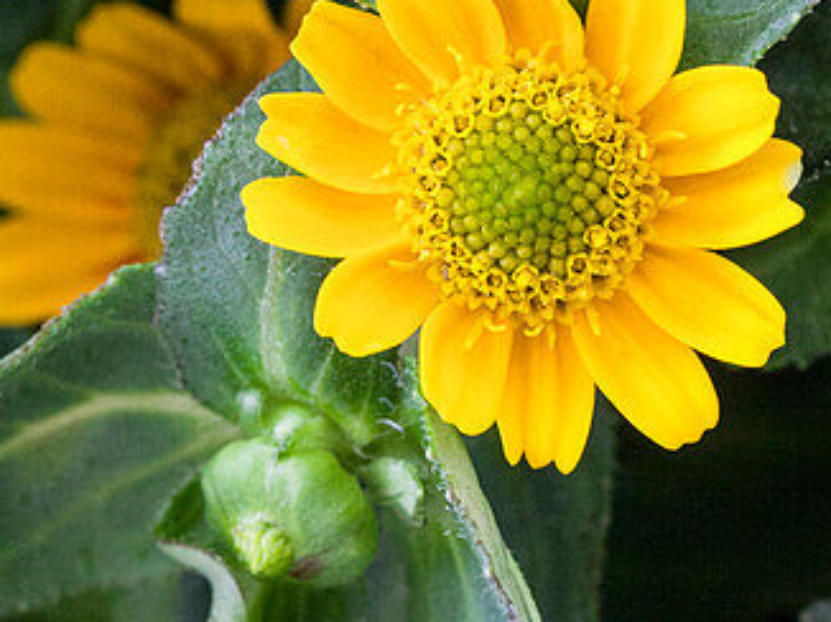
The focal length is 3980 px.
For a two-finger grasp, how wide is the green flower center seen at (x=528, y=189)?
0.4 inches
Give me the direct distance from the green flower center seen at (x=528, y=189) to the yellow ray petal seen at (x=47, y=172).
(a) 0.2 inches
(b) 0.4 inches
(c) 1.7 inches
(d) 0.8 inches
c
